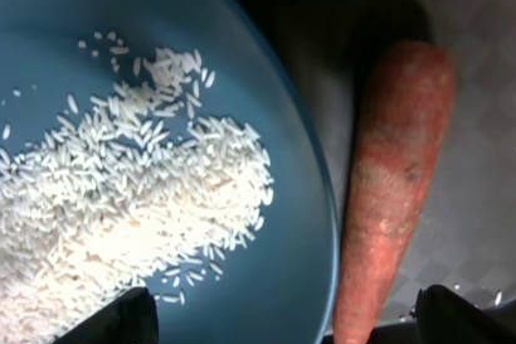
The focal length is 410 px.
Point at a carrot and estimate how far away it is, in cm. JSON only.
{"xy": [408, 103], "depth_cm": 11.3}
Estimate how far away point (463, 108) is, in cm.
13.9
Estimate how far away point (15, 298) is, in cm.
15.5
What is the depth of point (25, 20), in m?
0.126
